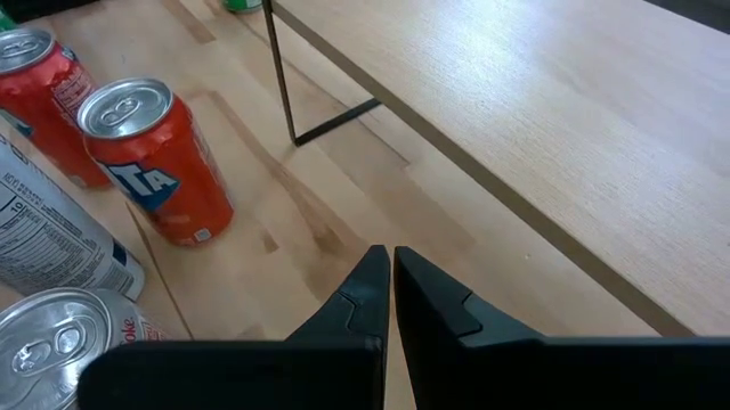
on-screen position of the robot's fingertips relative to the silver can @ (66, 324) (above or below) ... above
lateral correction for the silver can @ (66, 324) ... left
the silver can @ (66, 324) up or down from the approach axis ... down
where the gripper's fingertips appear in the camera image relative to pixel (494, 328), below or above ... above
